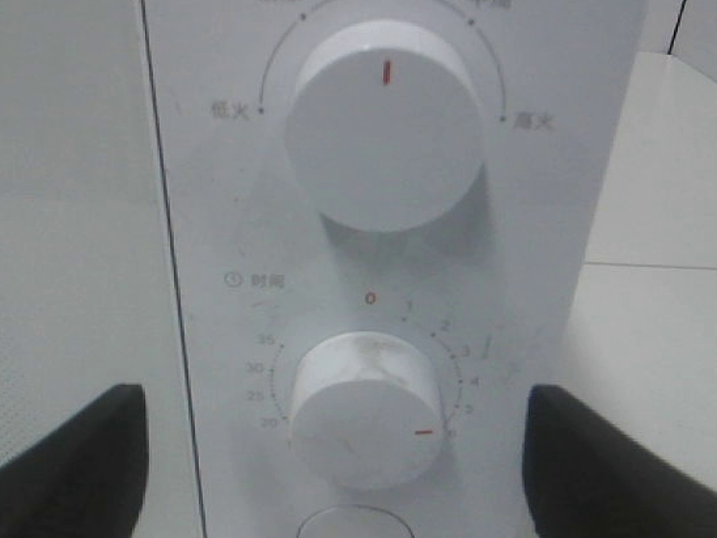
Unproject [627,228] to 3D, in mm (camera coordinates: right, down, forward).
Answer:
(198, -30, 492)

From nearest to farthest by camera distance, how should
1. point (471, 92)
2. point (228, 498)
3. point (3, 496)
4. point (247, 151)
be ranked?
point (3, 496) < point (471, 92) < point (247, 151) < point (228, 498)

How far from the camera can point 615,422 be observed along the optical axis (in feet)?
1.042

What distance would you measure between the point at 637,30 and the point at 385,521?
146 millimetres

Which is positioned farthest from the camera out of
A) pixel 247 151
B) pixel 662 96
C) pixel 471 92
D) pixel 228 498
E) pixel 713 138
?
pixel 662 96

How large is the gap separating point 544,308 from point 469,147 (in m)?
0.054

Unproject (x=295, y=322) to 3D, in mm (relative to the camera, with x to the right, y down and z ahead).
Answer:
(-16, 13, 161)

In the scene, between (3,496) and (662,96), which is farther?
(662,96)

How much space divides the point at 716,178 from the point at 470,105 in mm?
550

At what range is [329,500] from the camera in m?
0.193

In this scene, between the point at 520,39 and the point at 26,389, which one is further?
the point at 26,389

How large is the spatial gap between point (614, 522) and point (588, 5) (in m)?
0.091

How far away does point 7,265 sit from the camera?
15.6 centimetres

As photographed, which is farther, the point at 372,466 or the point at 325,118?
the point at 372,466

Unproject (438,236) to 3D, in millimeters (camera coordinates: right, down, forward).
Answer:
(18, -7, 148)

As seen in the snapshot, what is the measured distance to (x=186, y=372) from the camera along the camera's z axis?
17.1 centimetres

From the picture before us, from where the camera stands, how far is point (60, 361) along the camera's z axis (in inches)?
6.71

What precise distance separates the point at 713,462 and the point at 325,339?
22.4cm

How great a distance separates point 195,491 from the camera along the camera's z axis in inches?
7.60

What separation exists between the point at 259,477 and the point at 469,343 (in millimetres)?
74

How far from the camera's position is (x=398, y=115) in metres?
0.119

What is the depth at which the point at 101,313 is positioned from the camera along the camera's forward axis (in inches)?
6.39

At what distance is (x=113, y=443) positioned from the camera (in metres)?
0.098
